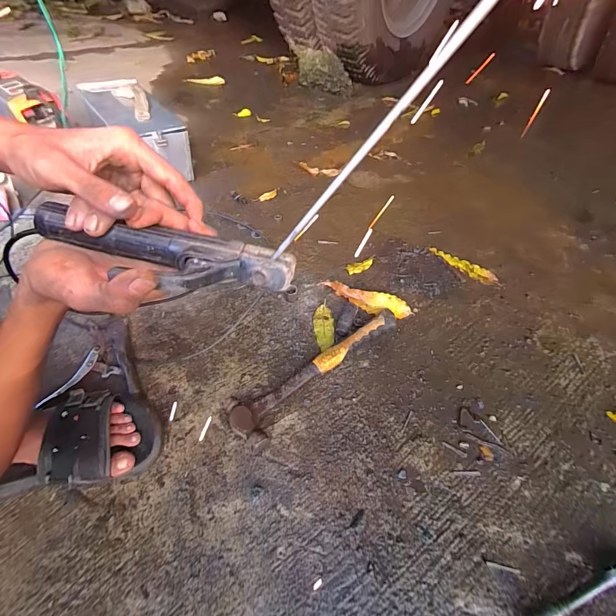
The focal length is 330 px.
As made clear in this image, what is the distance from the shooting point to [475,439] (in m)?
0.48

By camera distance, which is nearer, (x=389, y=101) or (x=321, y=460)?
(x=321, y=460)

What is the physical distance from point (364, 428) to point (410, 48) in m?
1.59

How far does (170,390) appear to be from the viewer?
52.5 cm

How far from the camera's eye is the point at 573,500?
0.43 meters

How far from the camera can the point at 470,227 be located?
80.0 cm

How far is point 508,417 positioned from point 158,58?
1.99 metres

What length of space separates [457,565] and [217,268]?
0.43 metres

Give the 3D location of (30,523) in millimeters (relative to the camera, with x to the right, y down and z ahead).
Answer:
(-362, 280, 433)

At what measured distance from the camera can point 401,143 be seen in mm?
1096

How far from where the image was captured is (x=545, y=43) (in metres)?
1.50

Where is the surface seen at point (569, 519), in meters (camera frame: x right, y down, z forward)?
(0.329, 0.266, 0.420)

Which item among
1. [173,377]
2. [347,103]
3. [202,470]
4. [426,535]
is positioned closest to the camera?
[426,535]

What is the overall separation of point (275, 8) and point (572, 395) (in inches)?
61.77

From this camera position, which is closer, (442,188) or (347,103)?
(442,188)

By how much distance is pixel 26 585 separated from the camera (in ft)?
1.31

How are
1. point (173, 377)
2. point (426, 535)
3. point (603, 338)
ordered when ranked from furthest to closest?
point (603, 338) → point (173, 377) → point (426, 535)

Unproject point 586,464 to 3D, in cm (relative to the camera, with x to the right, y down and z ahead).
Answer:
(38.5, 21.7, 46.0)

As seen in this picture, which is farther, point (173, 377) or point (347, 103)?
point (347, 103)

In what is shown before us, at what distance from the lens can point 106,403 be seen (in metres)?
0.46

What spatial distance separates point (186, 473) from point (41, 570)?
191 millimetres

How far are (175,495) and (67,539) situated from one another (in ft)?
0.45

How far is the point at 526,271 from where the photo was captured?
0.71m
